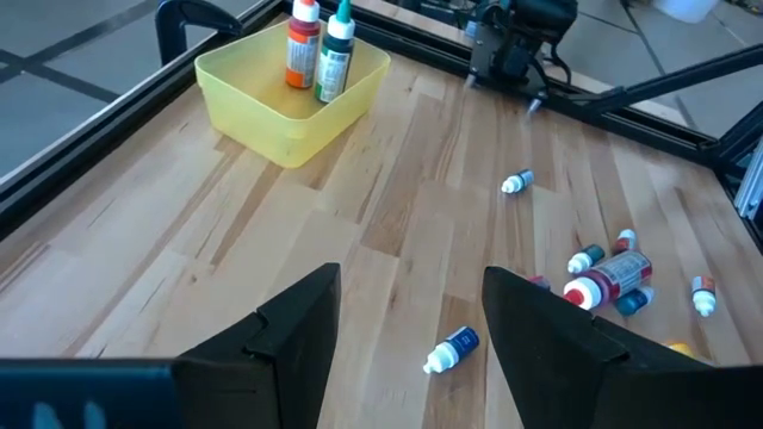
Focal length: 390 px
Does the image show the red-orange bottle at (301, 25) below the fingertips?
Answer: no
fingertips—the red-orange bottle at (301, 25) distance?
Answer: 398 mm
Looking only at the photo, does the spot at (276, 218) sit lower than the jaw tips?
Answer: no
